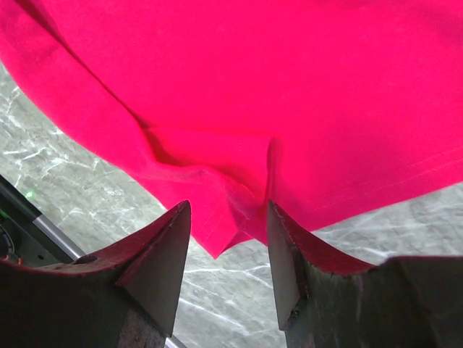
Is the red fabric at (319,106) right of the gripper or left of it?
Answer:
right
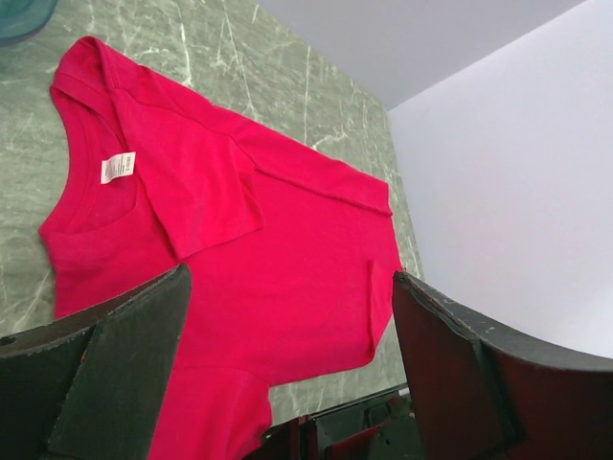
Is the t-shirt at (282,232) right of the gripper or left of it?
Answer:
left
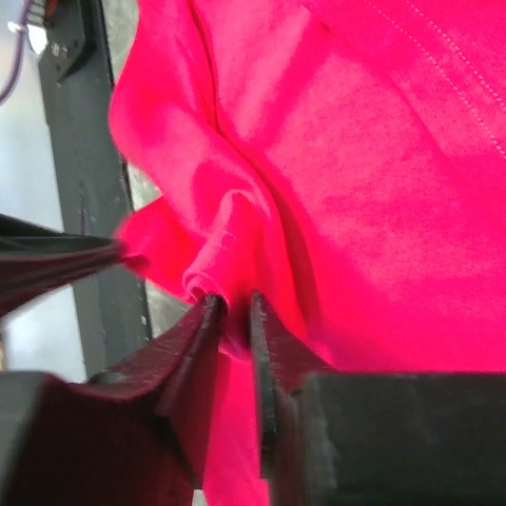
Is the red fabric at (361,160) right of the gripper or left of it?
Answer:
right
